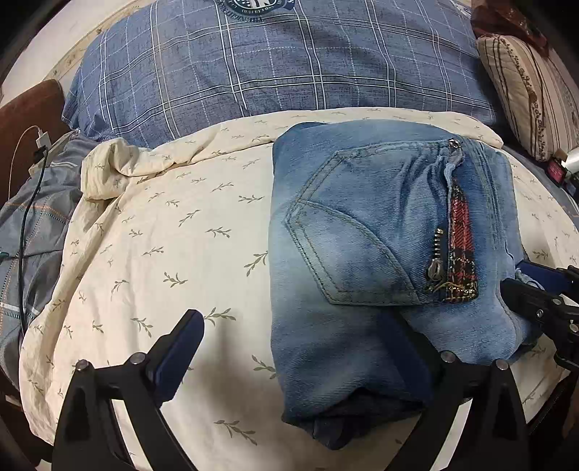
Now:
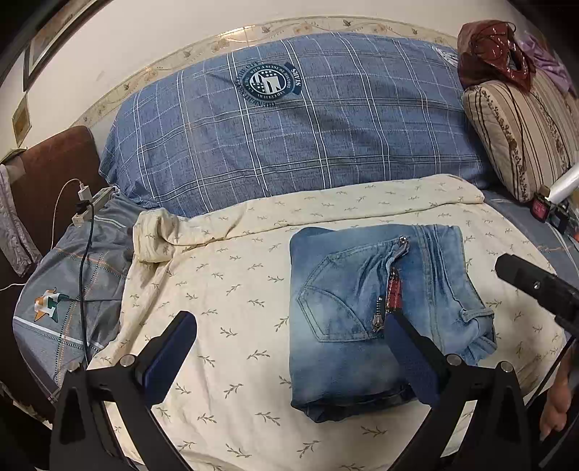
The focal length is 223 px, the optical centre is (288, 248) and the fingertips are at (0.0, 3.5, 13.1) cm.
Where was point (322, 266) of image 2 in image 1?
[329, 167]
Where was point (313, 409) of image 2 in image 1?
[325, 426]
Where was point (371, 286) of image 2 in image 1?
[422, 206]
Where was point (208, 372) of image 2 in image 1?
[142, 344]
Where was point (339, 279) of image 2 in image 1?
[361, 190]
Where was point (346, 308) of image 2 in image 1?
[380, 244]
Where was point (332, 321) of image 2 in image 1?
[354, 268]
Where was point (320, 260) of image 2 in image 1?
[325, 159]
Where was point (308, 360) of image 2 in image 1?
[314, 337]
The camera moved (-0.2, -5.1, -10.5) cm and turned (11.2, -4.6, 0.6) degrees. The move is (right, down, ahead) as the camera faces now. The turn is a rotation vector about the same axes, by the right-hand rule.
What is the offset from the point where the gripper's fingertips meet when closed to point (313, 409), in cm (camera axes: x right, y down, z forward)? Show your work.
Match in image 1: (325, 426)
Lens distortion: large, but it has little effect on this depth
With the camera's turn undone = (325, 426) rotated by (-11.2, 4.6, -0.6) degrees = (356, 516)
Disparity in y = 516 - 409 = 107 px
Pixels from centre = 516 - 248 = 268 px
Depth = (focal length * move down - pixels from centre * move ahead) / disparity = (223 * (-5.1) - 268 * (-10.5)) / 107 = (-1137.3 - (-2814)) / 107 = 1676.7 / 107 = 15.7 cm
Right of the camera ≈ 2.2 cm
Down from the camera ≈ 14.2 cm
Offset = (right, down, depth) - fingertips = (2.2, 14.2, 15.7) - (0.0, 3.5, 13.1) = (2.2, 10.7, 2.6) cm
Would closing now pinch that exact spot? no
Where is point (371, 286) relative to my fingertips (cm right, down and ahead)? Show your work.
Match in image 1: (422, 206)
Lens distortion: too large to triangulate
Estimated depth ≈ 20.9 cm
Right of the camera ≈ 8.3 cm
Down from the camera ≈ 3.8 cm
Offset = (right, down, depth) - fingertips = (8.3, 3.8, 20.9) - (0.0, 3.5, 13.1) = (8.3, 0.3, 7.8) cm
Would closing now pinch that exact spot? no
